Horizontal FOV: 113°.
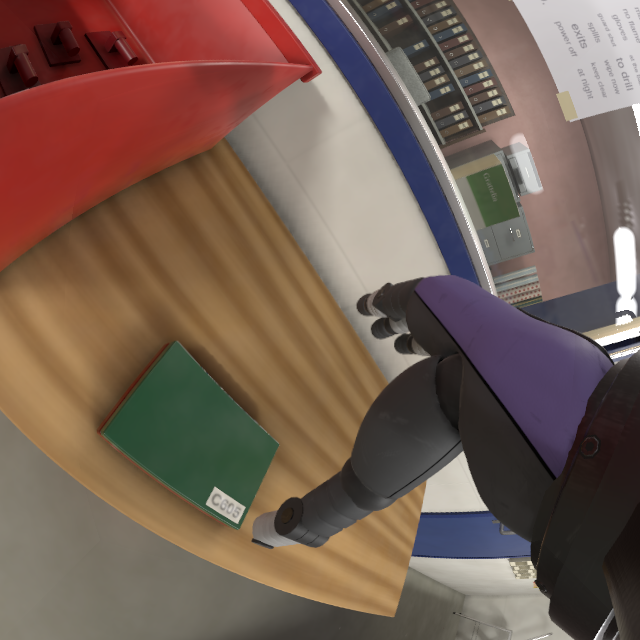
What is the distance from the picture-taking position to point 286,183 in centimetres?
43.0

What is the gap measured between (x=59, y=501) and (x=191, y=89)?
3.299 feet

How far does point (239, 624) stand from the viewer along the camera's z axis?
85.8cm

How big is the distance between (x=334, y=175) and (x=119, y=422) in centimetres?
37.3

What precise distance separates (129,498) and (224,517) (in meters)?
0.083

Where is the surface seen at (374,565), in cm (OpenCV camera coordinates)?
(8.9, 40.2, 42.2)

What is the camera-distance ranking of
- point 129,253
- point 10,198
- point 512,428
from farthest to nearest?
point 129,253, point 10,198, point 512,428

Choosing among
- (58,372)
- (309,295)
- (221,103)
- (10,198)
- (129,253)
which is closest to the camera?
(10,198)

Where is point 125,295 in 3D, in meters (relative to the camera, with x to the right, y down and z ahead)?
(-0.165, -0.021, 0.242)

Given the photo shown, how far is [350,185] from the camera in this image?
40.3 cm

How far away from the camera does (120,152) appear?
0.553 feet

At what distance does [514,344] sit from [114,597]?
1188mm

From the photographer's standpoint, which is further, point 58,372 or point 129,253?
point 129,253

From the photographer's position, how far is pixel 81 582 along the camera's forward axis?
532 millimetres

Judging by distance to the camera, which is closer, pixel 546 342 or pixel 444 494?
pixel 546 342

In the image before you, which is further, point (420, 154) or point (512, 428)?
point (420, 154)

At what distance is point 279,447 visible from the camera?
0.342 meters

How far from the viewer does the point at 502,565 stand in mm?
1468

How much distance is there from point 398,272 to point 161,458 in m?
0.388

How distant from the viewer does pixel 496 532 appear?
1.027 metres

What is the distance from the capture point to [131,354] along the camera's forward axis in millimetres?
236

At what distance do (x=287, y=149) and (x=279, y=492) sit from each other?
42.6cm

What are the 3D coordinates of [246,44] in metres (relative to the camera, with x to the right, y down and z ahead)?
(-0.080, -0.298, 0.257)
